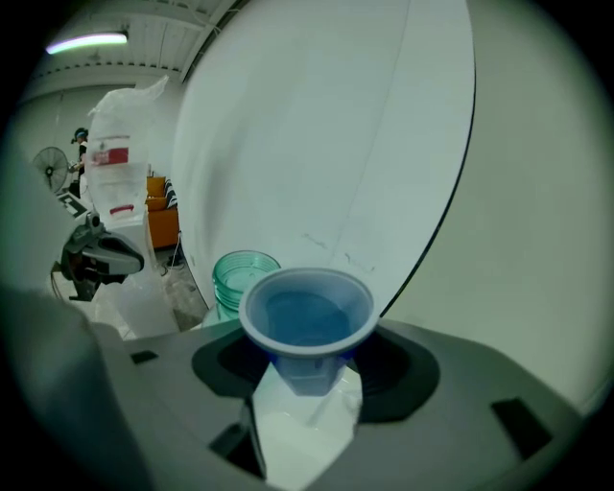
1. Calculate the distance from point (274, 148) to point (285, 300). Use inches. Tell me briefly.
9.7 inches or so.
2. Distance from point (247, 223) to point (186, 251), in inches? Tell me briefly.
Approximately 46.5 inches.
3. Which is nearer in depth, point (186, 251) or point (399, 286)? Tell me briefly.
Point (399, 286), it seems.
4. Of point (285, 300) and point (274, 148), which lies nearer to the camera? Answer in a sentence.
That's point (285, 300).
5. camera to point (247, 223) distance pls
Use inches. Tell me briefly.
Around 12.3 inches.
